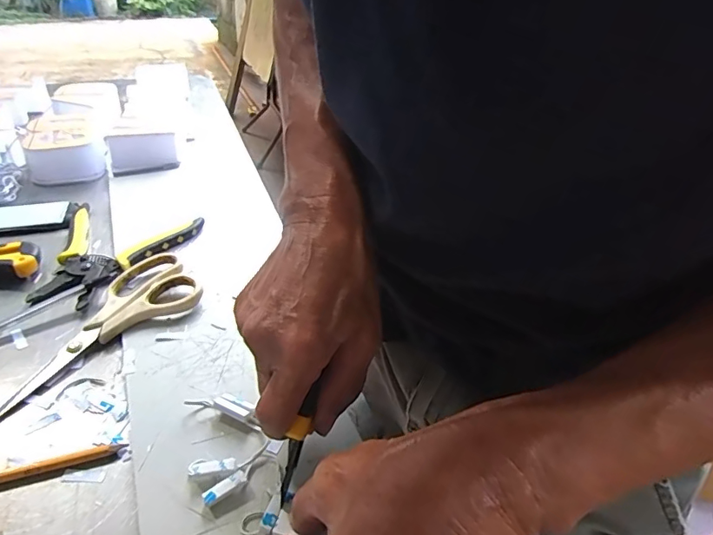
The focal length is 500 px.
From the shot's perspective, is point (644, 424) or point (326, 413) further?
point (326, 413)

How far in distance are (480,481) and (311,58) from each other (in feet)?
0.891

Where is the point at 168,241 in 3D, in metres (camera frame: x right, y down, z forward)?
(-0.184, -0.025, 0.473)

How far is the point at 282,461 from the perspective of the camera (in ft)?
0.996

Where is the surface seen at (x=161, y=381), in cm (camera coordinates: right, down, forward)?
(-14.0, 8.2, 34.7)

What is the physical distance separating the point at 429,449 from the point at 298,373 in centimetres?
8.3

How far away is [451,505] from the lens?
0.617 ft

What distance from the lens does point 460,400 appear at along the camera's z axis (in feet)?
1.315

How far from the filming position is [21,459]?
293 millimetres

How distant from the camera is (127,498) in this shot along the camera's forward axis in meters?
0.280

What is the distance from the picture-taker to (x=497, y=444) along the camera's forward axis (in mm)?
197

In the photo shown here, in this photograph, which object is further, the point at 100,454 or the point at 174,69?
the point at 174,69

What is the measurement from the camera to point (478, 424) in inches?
8.00

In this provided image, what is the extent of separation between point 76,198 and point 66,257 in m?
0.121

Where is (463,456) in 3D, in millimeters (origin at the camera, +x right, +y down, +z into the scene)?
(40, 72, 194)

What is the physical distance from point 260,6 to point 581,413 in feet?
8.837

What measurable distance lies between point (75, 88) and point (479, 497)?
79.5 centimetres

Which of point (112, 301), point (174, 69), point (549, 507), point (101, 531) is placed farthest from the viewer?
point (174, 69)

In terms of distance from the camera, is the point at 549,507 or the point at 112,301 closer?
the point at 549,507

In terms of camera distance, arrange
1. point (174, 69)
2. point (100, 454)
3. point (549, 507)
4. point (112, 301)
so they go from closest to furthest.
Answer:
point (549, 507) < point (100, 454) < point (112, 301) < point (174, 69)

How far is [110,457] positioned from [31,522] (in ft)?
0.167

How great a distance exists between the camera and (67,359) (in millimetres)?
353

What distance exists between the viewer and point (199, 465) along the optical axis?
0.290m
